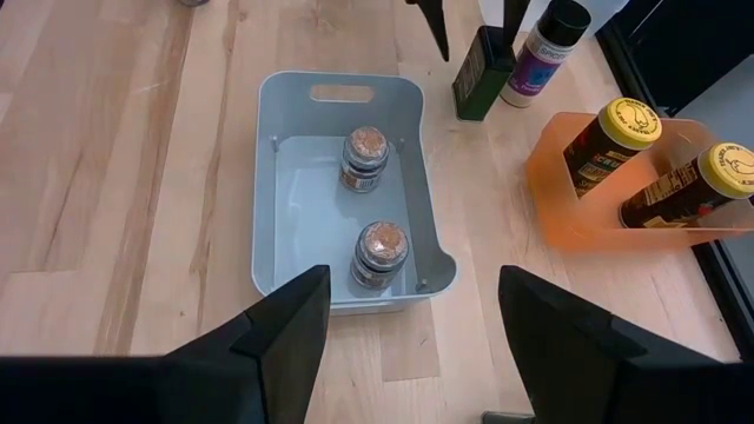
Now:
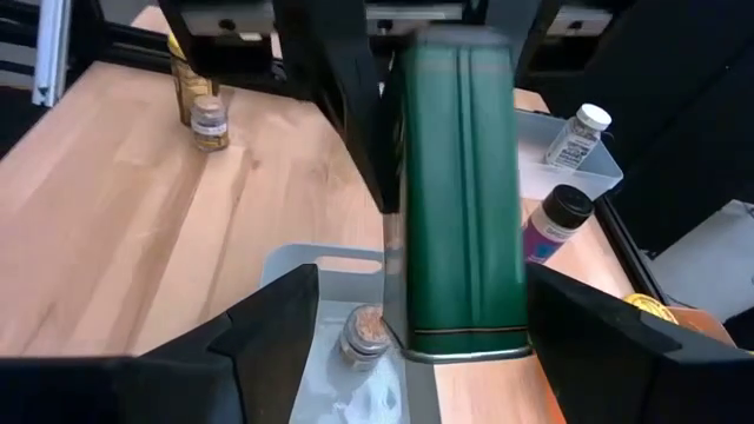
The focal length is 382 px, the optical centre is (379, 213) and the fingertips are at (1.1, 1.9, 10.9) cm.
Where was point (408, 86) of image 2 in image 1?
out of view
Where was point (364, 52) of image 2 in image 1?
out of view
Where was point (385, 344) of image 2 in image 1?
[385, 155]
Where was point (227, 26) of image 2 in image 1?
out of view
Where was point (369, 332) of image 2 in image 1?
[366, 149]
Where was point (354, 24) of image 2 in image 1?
out of view
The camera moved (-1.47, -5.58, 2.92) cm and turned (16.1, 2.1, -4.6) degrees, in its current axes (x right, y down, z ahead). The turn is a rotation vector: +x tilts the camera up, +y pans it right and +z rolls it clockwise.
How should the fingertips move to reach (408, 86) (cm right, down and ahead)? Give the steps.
Same point in image 1: out of view, so can't triangulate
Depth: about 9.4 cm
Right of the camera = (x - centre x) * depth / focal length = (408 - 379) * 9.4 / 382 = 0.7 cm
Down from the camera = (y - centre y) * depth / focal length = (86 - 213) * 9.4 / 382 = -3.1 cm
From the fingertips = (right, down, depth) - fingertips = (0.7, -3.1, 9.4) - (1.1, 1.9, 10.9) = (-0.4, -5.0, -1.5) cm
Is that point where the fingertips would close? no
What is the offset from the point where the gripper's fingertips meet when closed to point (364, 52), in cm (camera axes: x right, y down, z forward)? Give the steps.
Same point in image 1: out of view, so can't triangulate
Depth: about 12.5 cm
Right of the camera = (x - centre x) * depth / focal length = (364 - 379) * 12.5 / 382 = -0.5 cm
Down from the camera = (y - centre y) * depth / focal length = (52 - 213) * 12.5 / 382 = -5.3 cm
From the fingertips = (right, down, depth) - fingertips = (-0.5, -5.3, 12.5) - (1.1, 1.9, 10.9) = (-1.6, -7.2, 1.6) cm
Is that point where the fingertips would close? no
